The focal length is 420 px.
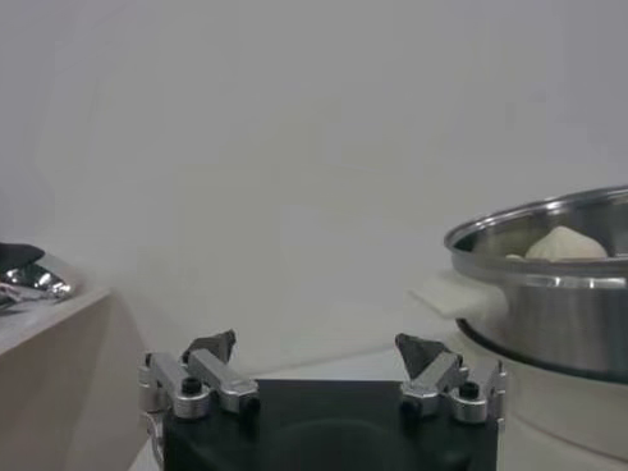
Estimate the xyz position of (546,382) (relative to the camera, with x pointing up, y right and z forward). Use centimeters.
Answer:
(-9.3, 14.8, 27.0)

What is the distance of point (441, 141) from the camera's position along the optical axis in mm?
635

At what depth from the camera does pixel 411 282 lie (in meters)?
0.661

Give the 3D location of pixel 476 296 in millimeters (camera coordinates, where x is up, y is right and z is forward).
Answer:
(-41, 109, 284)

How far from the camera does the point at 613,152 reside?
2.093 feet

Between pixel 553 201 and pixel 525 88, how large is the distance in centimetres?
27.9

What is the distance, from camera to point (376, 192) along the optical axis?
64.5 cm

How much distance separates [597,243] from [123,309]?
25.63 inches

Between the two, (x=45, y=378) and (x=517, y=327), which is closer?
(x=517, y=327)

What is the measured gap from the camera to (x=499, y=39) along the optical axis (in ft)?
2.021

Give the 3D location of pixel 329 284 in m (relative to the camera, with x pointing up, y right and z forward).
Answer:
(-0.078, 0.024, 0.664)

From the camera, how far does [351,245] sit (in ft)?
2.152

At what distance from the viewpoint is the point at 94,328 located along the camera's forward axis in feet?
2.241

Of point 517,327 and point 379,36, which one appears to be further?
point 379,36

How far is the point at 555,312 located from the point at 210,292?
523mm

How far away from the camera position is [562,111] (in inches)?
24.82

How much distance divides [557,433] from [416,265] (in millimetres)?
385

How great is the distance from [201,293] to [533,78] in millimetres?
601

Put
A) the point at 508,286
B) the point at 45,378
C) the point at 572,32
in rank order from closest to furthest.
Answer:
the point at 508,286, the point at 572,32, the point at 45,378

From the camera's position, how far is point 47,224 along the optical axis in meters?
0.665

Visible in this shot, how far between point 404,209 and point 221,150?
29.4 centimetres

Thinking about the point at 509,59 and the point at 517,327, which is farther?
the point at 509,59

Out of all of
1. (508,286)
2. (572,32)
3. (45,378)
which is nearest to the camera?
(508,286)
